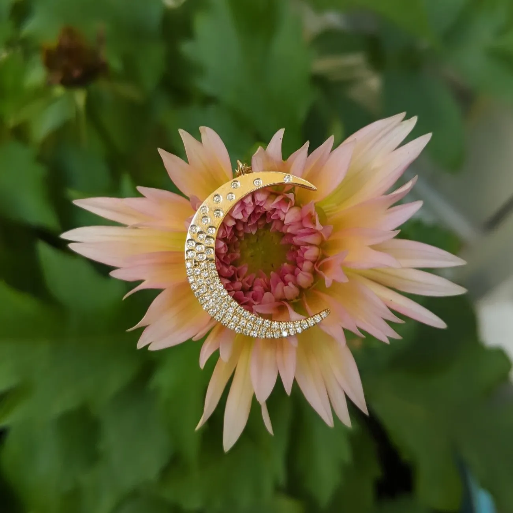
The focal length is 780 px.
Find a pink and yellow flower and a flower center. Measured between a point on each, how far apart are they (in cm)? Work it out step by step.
Pink and yellow flower: at (281, 262), depth ≈ 18.4 cm
Flower center: at (269, 248), depth ≈ 18.3 cm
Offset across the image ≈ 0.4 cm
Depth offset = 18.4 − 18.3 = 0.1 cm
Distance = √(offset across the image² + depth offset²) = √(0.4² + 0.1²) = 0.4 cm
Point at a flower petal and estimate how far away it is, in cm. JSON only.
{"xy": [122, 243], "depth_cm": 17.4}
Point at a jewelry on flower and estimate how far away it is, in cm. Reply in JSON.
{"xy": [206, 257], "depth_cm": 17.0}
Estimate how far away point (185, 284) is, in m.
0.18
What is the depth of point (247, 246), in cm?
18.3
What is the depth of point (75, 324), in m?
0.23
